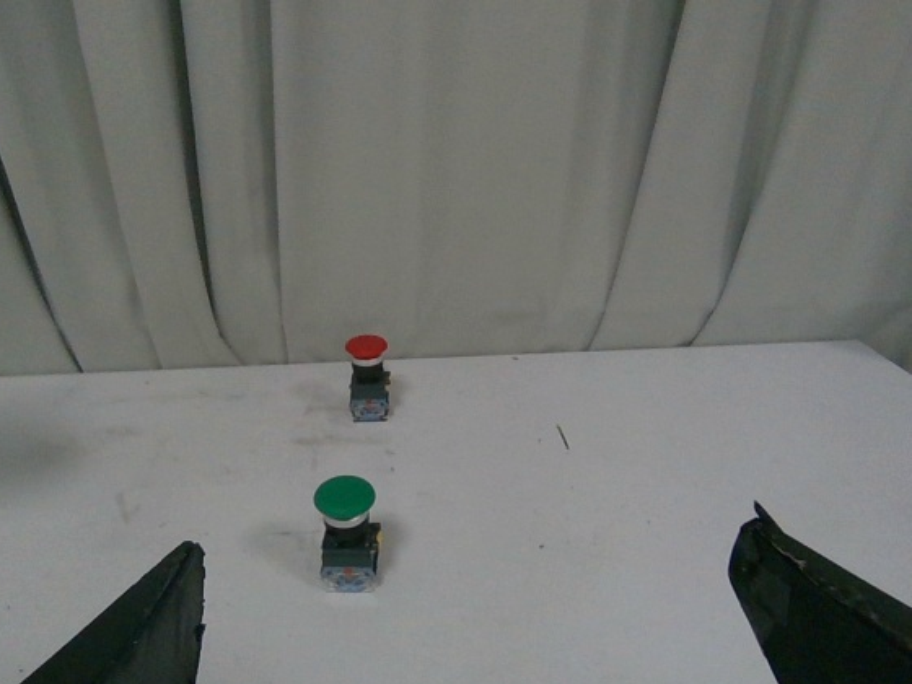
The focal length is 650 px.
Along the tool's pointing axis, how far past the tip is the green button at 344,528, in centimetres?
23 centimetres.
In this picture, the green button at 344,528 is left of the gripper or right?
Left.
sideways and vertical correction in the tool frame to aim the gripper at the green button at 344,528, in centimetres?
4 centimetres left, then 20 centimetres down.
